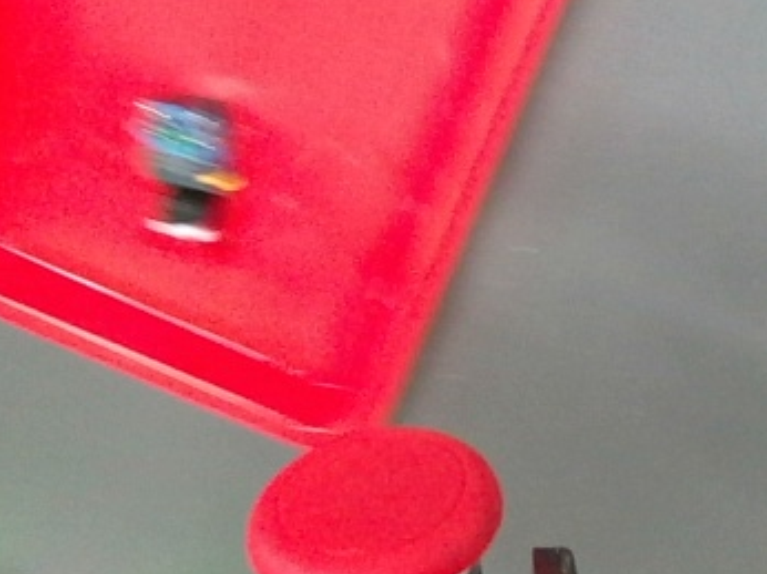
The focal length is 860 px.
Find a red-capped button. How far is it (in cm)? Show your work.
Pixel: (384, 510)
Edge pixels: (251, 518), (499, 518)
Size in the image = 499 - 251 = 248 px
True size ~ 3.6 cm
Depth = focal length * true size / size in the image = 860 * 3.6 / 248 = 12.5 cm
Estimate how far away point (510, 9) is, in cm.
36.8
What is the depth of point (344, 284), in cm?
44.7
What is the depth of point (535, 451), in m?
0.477
